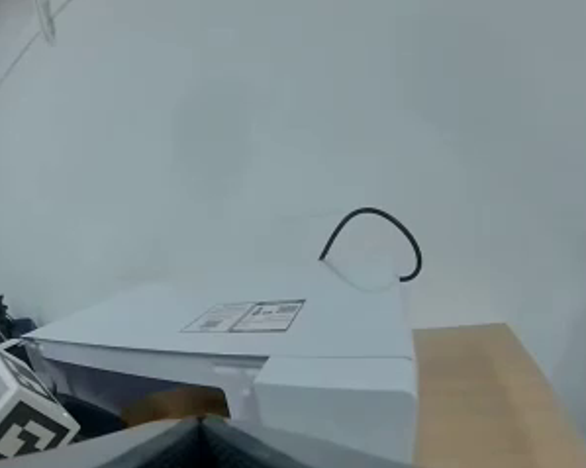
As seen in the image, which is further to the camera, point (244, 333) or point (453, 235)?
point (453, 235)

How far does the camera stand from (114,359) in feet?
0.70

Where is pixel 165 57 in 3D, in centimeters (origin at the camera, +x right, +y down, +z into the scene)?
(-33.0, -51.2, 72.9)

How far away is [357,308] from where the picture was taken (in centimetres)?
22.9

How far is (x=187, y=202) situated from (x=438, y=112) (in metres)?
0.64

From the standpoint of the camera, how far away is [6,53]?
88.7 centimetres

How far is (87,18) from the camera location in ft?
2.51

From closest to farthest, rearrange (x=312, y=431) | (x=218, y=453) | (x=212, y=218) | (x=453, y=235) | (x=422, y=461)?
(x=218, y=453) < (x=312, y=431) < (x=422, y=461) < (x=453, y=235) < (x=212, y=218)

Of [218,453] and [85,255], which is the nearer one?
[218,453]

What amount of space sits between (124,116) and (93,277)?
60.3 cm

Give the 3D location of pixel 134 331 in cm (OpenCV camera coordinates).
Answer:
(-14.2, 9.0, 23.3)

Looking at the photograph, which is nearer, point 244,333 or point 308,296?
point 244,333

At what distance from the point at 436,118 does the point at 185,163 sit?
2.004 feet

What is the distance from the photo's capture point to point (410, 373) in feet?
0.45

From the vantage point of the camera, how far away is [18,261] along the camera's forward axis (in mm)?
1068

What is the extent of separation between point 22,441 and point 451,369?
0.63 metres

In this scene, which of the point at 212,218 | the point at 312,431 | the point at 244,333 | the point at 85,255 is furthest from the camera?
the point at 85,255

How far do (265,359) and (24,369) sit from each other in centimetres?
20.4

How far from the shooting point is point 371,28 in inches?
24.18

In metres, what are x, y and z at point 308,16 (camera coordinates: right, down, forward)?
(0.061, -0.505, 0.637)

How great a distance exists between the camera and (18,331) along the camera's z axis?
952 millimetres

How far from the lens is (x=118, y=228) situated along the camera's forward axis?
857 mm

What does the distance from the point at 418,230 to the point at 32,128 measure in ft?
4.66
